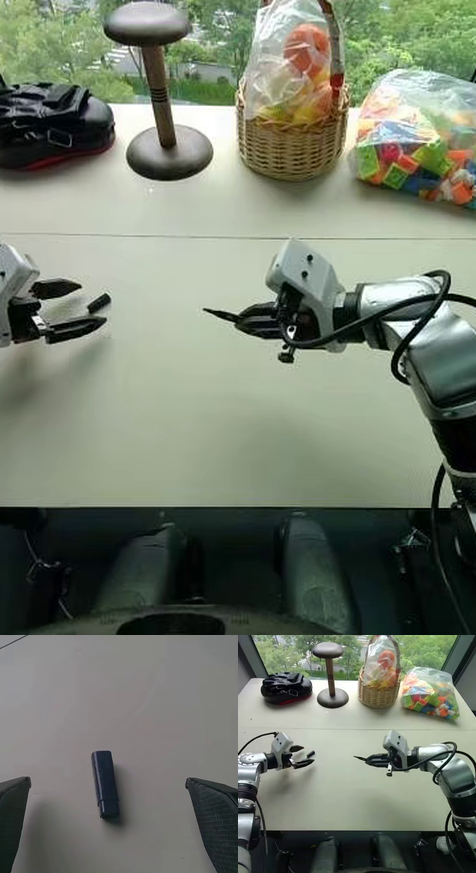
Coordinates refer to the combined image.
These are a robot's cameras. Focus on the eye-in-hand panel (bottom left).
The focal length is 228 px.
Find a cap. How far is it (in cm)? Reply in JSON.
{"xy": [104, 783], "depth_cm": 10.6}
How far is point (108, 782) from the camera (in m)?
0.106
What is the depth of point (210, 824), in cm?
8.3
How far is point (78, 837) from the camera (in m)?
0.099
